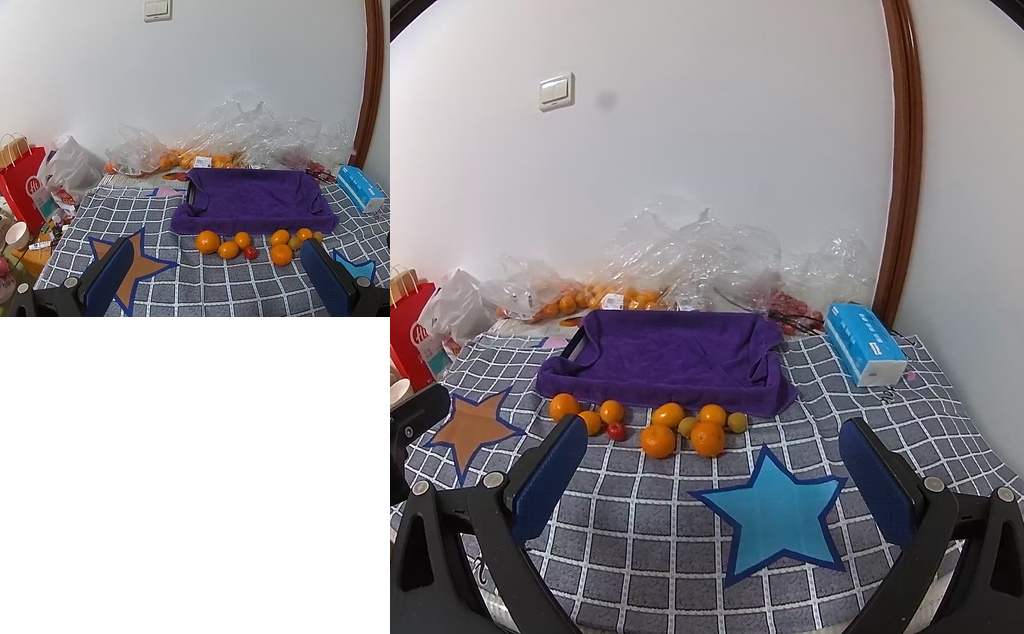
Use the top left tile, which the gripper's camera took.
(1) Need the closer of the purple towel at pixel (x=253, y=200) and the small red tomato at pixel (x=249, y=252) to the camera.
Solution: small red tomato
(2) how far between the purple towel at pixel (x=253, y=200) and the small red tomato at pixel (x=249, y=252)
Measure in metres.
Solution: 0.173
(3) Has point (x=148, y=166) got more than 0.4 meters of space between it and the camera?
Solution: yes
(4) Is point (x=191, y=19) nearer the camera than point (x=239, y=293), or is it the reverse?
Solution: point (x=239, y=293)
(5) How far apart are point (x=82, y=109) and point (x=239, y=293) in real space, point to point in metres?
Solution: 0.735
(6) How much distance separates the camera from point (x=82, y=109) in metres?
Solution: 0.641
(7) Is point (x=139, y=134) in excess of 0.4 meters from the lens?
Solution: yes
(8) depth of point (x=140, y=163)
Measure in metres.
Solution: 0.542
